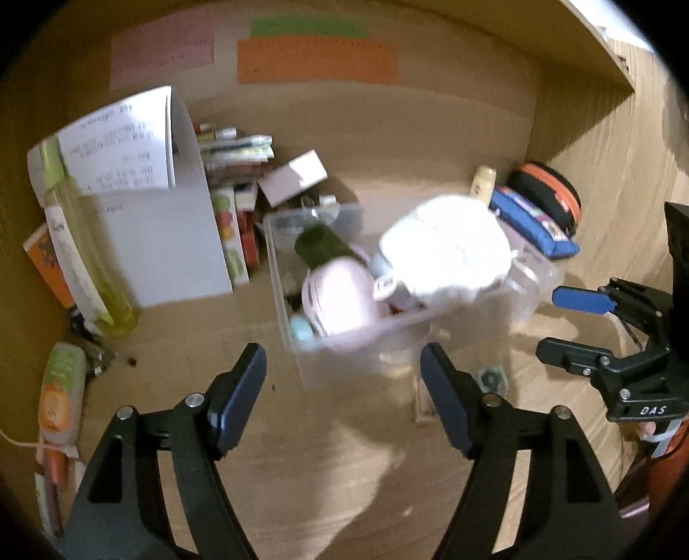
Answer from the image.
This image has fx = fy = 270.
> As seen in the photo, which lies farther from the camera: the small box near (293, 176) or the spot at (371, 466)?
the small box near (293, 176)
